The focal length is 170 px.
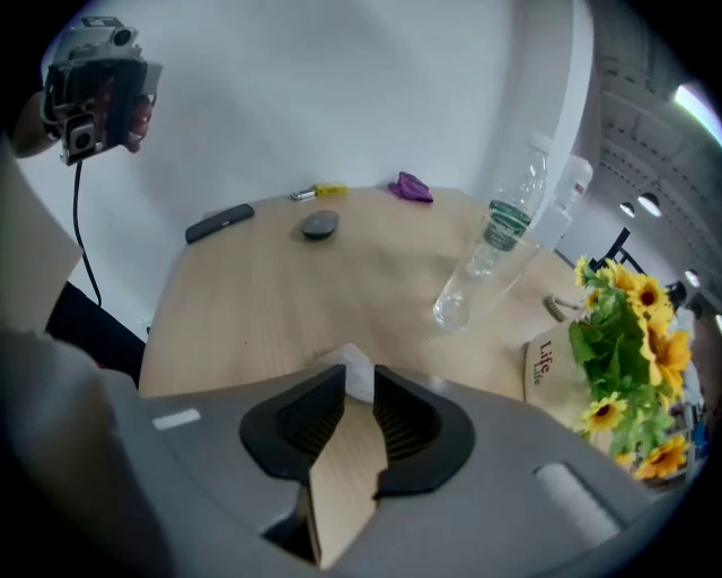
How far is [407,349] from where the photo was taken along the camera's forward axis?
0.170 metres

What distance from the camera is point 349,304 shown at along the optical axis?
204 millimetres

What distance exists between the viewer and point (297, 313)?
18.9 cm

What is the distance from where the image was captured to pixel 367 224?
348 mm

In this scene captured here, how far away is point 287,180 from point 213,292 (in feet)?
1.305

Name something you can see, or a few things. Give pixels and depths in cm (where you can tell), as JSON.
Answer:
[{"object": "single tall clear cup", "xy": [480, 278]}, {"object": "smooth wooden table", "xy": [271, 304], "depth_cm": 19.4}]

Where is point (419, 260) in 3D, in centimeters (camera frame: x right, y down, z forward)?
(9.5, -4.2, 27.5)

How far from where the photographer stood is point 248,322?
17.4cm

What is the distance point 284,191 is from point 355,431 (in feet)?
1.879

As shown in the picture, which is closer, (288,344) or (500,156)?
(288,344)

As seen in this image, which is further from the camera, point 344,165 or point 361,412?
point 344,165

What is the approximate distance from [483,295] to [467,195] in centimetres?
71.4

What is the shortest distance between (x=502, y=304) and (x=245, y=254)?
42.9 centimetres

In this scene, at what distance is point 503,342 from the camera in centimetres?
17.7

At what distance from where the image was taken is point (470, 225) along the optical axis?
1.347 ft

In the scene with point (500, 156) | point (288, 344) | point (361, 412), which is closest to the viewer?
point (361, 412)

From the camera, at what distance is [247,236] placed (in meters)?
0.294

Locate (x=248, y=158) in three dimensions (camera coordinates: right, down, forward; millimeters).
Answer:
(-303, -338, 341)
